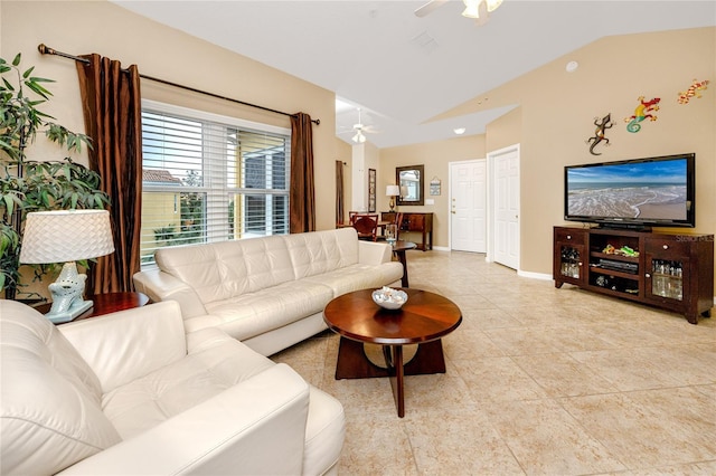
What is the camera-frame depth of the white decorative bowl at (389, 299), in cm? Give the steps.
Opposite edges: (371, 294), (407, 301)
Real size across the view: about 21.7 cm
Size in pixels = sqrt((407 - 371)^2 + (301 - 294)^2) = 37 px
Focal length: about 320 px
Distance = focal length * real size / size in pixels = 320 * 21.7 / 37 = 187.7 cm
